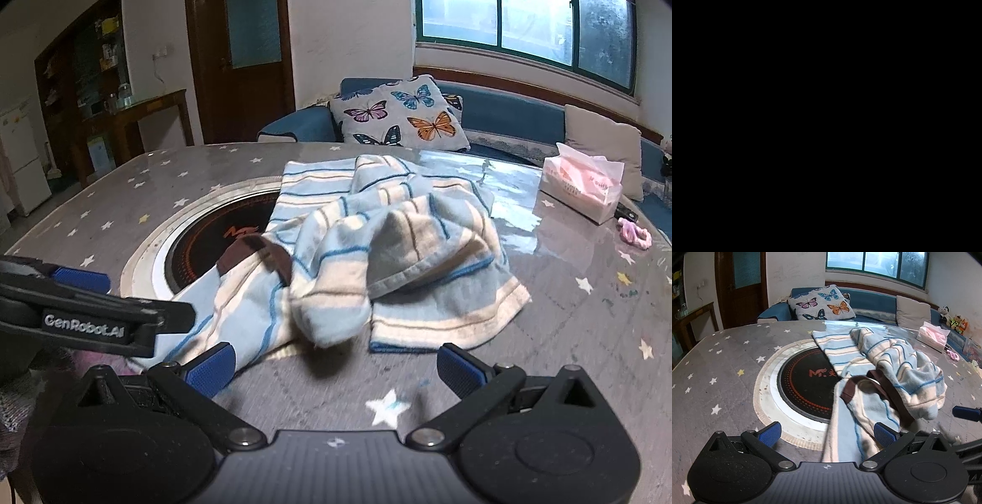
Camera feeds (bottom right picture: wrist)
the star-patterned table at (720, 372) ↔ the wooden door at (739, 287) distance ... 234.5 centimetres.
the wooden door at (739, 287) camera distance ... 157.2 centimetres.
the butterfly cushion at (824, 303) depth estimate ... 131.4 centimetres.
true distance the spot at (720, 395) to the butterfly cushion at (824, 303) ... 141.1 centimetres.
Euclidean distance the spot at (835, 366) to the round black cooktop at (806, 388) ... 8.3 centimetres.
